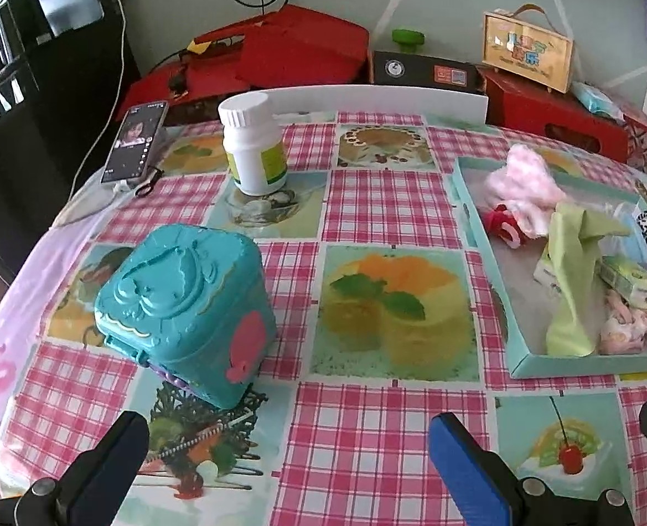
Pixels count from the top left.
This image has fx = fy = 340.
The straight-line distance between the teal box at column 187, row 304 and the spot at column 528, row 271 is 257 mm.
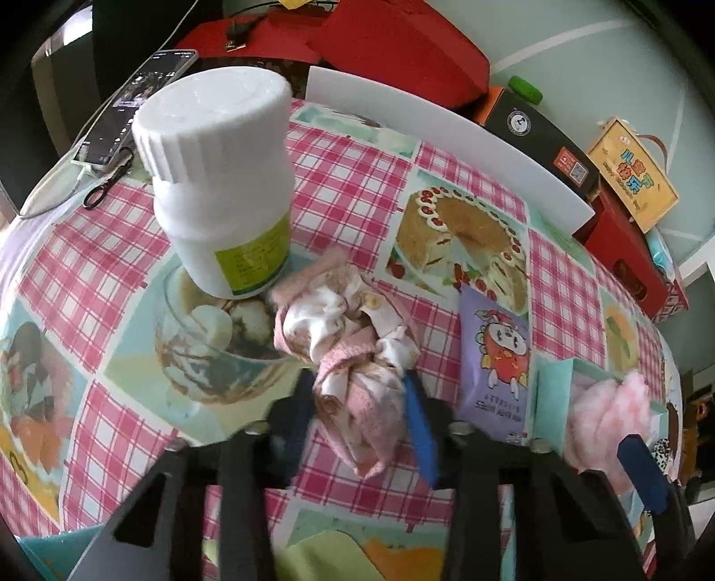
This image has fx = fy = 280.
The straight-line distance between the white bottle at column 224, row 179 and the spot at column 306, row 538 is 145 mm.
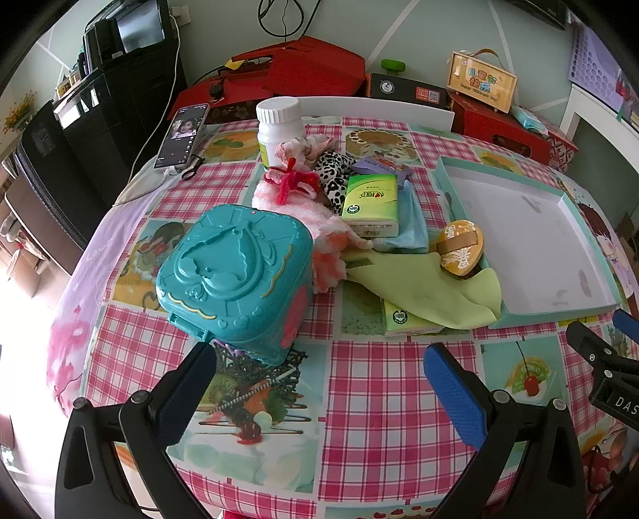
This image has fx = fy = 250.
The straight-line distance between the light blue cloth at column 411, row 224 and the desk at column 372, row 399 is 143 mm.
